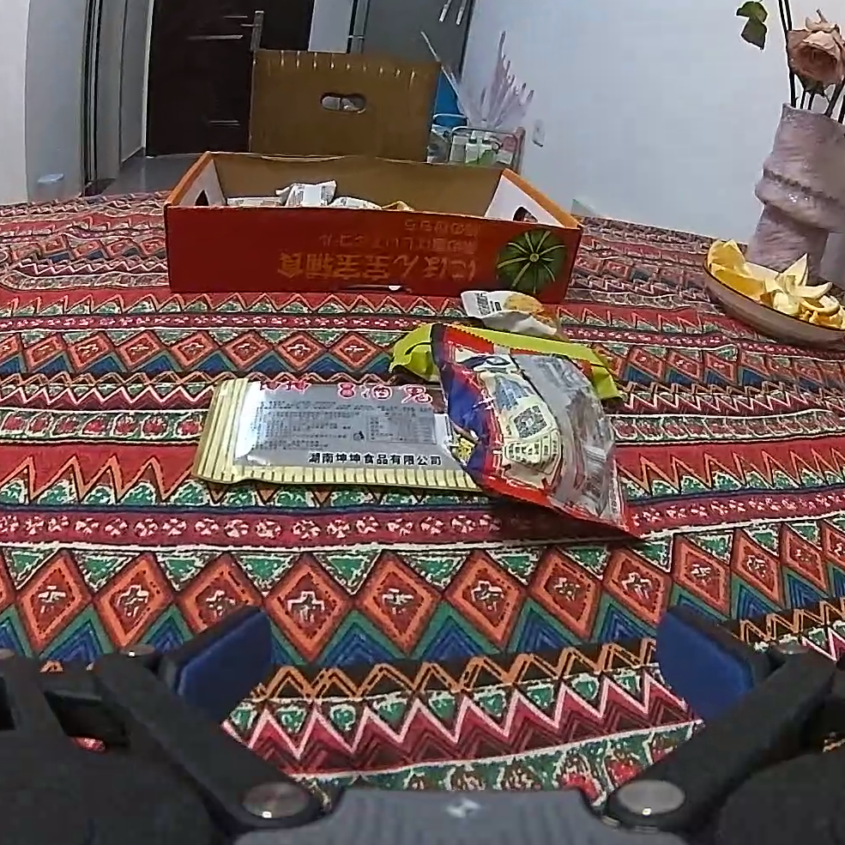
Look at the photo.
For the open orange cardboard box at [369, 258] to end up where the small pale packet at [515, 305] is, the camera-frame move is 112 mm right, 36 mm down and 10 mm forward.
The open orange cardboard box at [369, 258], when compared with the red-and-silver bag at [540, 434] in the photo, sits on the left.
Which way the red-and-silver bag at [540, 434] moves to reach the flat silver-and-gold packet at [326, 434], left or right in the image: left.
